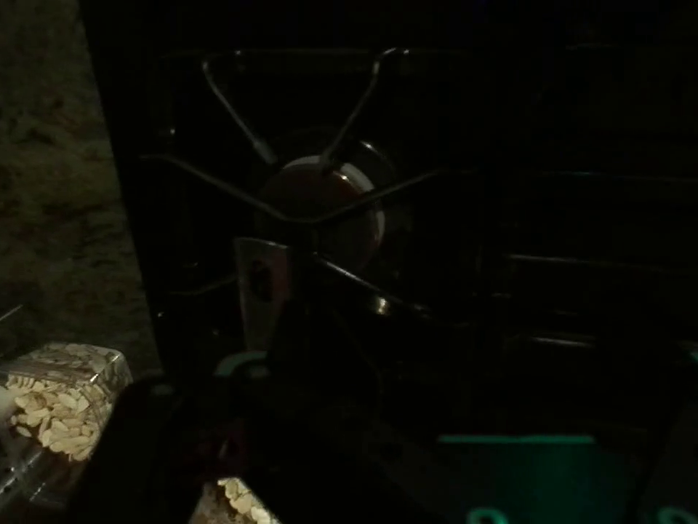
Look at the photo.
The surface at column 49, row 339 has a depth from the camera of 53.1 cm.
Measured from the camera, the surface at column 87, row 46 is 38.3 cm away.
The distance from the camera to the surface at column 128, row 300 is 48.0 cm.
Judging by eye, the surface at column 95, row 236 is 45.7 cm from the camera.
Subtracting the depth of the surface at column 385, row 485 from that of the surface at column 104, row 292 gives 40.7 cm.
The distance between the lens and the surface at column 579, row 347 is 35.2 cm.
